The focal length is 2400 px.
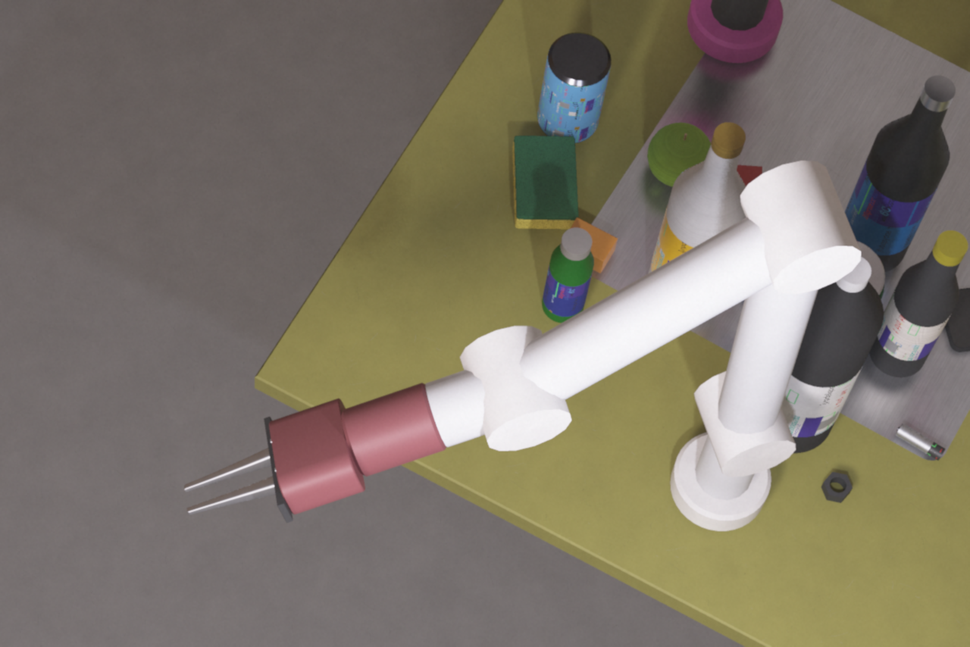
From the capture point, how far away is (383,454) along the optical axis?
199.5 centimetres

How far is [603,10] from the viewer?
2647 millimetres

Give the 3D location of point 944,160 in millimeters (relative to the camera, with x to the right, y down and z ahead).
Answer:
(451, -160, 2356)

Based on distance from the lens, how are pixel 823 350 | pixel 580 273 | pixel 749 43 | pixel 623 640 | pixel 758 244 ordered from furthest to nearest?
pixel 623 640 > pixel 749 43 > pixel 580 273 > pixel 823 350 > pixel 758 244

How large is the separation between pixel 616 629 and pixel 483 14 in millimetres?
1021

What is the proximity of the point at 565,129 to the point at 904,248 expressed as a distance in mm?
375

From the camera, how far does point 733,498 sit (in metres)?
2.355

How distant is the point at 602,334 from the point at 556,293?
471mm

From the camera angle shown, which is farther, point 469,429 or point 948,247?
point 948,247

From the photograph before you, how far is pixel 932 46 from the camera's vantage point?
2657 mm

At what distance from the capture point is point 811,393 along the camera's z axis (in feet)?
7.531

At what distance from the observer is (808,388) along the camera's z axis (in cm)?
228.8

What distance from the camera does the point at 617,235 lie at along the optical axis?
8.266 ft

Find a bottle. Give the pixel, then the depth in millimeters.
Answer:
[568,276], 2380 millimeters

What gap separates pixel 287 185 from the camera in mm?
3572

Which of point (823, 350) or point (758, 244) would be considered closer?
point (758, 244)

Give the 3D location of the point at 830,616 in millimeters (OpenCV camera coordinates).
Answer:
(338, 286, 2344)

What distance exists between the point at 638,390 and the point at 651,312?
1.684 feet
